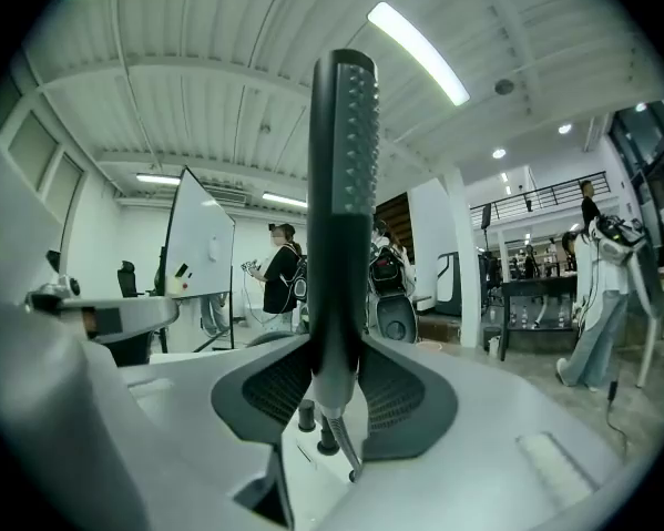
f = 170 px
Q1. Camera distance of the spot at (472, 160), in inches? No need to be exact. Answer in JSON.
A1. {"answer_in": 68}

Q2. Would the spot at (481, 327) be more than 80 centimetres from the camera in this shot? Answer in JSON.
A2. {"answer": true}

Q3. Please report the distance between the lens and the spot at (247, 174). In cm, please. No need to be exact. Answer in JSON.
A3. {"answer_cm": 244}

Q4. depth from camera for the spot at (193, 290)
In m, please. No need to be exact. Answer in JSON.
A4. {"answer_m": 1.04}

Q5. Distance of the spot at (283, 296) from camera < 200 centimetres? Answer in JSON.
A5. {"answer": true}

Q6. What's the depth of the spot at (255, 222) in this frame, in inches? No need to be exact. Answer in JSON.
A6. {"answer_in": 151}

